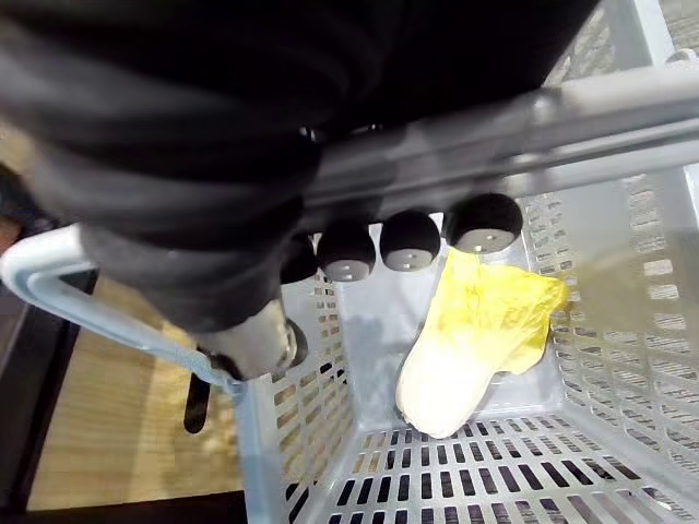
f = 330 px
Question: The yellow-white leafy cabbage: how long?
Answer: 16.2 cm.

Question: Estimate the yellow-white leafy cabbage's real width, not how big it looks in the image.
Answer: 9.7 cm.

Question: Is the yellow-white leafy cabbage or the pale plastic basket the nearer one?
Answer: The pale plastic basket.

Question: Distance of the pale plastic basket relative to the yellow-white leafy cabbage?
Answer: 16.3 cm.

